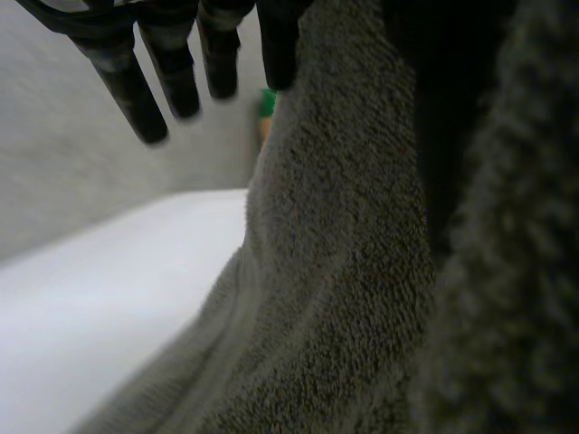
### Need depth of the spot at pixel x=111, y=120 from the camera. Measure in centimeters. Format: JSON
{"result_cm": 71.9}

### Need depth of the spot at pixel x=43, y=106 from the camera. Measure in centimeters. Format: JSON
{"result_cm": 59.3}

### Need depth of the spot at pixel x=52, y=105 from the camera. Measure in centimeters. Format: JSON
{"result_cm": 60.6}

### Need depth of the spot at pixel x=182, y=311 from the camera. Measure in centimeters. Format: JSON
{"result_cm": 33.0}

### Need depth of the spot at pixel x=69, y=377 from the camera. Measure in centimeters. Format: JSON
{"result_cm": 26.1}

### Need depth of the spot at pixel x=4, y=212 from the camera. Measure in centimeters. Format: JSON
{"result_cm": 53.3}

